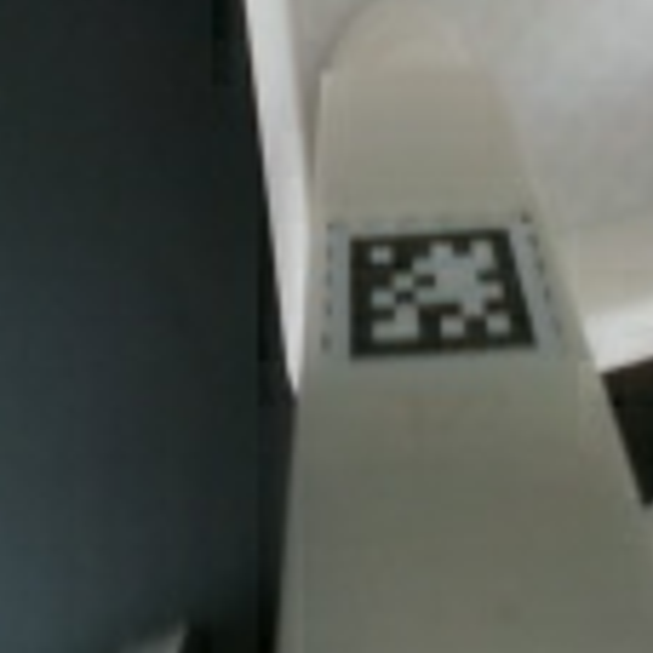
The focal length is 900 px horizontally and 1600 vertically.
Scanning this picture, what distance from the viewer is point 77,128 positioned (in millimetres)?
188

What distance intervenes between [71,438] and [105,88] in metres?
0.046

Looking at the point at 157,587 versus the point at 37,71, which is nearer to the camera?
the point at 37,71

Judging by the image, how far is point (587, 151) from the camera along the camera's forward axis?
0.190 m

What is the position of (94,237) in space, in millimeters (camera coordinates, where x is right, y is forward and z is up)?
(-48, 194, 11)

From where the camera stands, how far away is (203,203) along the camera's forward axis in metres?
0.192

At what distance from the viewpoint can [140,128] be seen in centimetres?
18.8

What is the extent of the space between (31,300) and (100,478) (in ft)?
0.088

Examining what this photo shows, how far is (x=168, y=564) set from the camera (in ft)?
0.698

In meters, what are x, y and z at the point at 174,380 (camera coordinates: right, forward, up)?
(-0.033, 0.202, -0.007)

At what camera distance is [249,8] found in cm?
18.3

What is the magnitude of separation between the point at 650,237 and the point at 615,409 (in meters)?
0.026

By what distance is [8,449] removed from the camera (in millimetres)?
205

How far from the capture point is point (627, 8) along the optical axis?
0.602 feet

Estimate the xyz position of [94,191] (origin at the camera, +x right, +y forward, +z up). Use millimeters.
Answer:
(-48, 192, 16)

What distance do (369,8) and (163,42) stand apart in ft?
0.137

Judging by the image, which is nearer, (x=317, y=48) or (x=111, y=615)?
(x=317, y=48)

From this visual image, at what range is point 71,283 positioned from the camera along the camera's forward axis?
0.196 meters

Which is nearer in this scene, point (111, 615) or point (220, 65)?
point (220, 65)

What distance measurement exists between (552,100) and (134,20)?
87 mm

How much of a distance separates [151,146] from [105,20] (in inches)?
0.66
